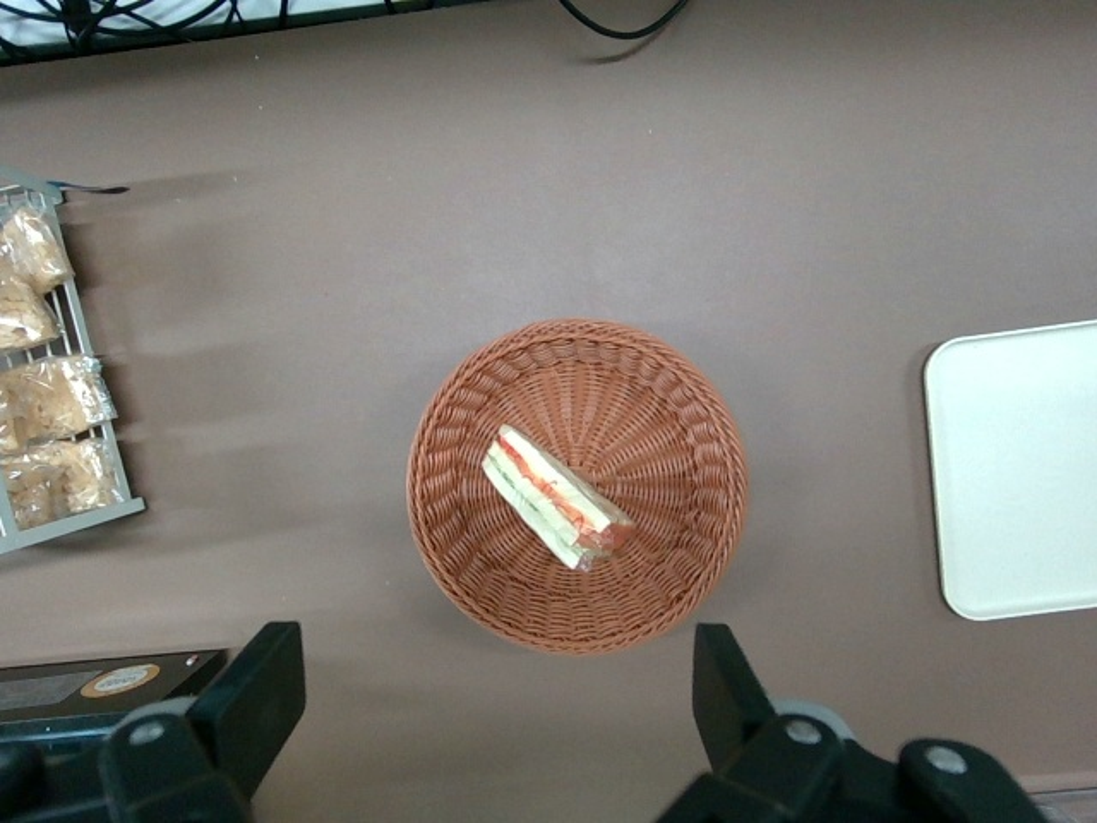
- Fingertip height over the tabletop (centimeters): 46.2
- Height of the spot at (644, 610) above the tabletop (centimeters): 3.8
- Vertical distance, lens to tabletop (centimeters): 62.1
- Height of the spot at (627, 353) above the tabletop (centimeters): 4.1
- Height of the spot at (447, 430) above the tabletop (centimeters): 3.6
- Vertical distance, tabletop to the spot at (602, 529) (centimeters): 12.6
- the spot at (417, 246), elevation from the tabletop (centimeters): 0.0
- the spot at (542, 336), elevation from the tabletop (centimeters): 5.9
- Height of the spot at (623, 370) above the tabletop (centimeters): 2.0
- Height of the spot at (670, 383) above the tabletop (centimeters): 3.9
